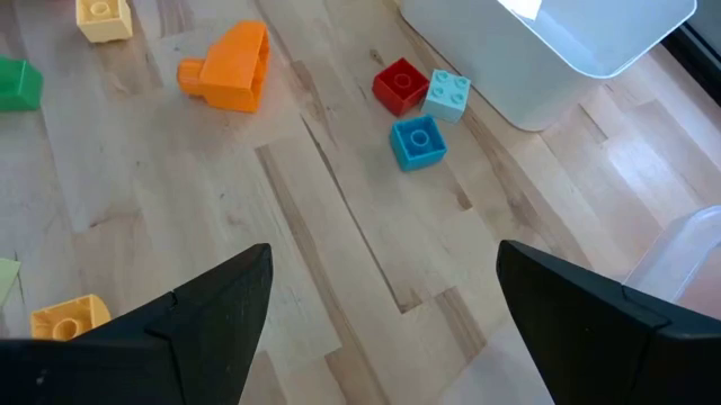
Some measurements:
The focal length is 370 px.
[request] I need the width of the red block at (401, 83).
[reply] The estimated width of the red block at (401, 83) is 1.4 inches.
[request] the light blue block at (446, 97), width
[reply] The span of the light blue block at (446, 97) from edge to edge is 1.2 inches.
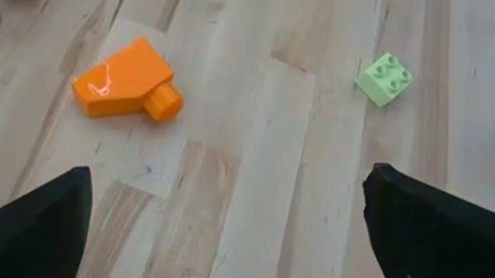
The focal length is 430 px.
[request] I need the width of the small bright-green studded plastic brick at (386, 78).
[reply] The estimated width of the small bright-green studded plastic brick at (386, 78) is 1.5 inches.
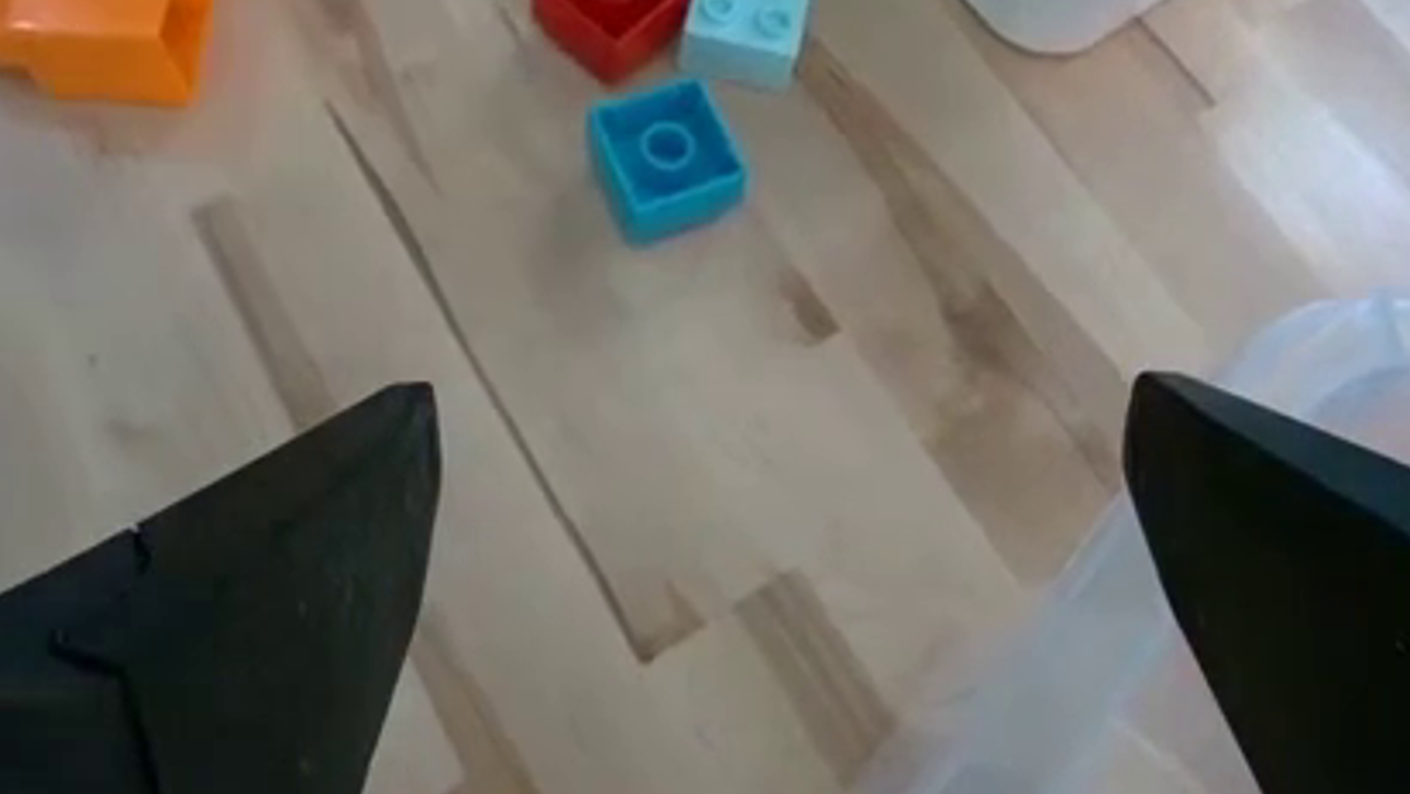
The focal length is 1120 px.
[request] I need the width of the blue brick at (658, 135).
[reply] The estimated width of the blue brick at (658, 135) is 1.4 inches.
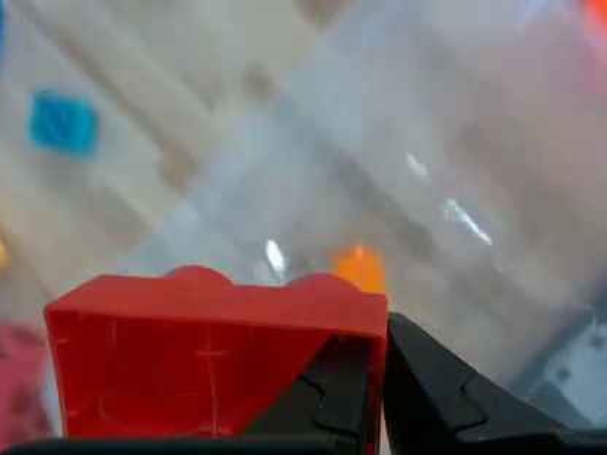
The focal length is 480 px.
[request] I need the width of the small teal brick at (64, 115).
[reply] The estimated width of the small teal brick at (64, 115) is 1.6 inches.
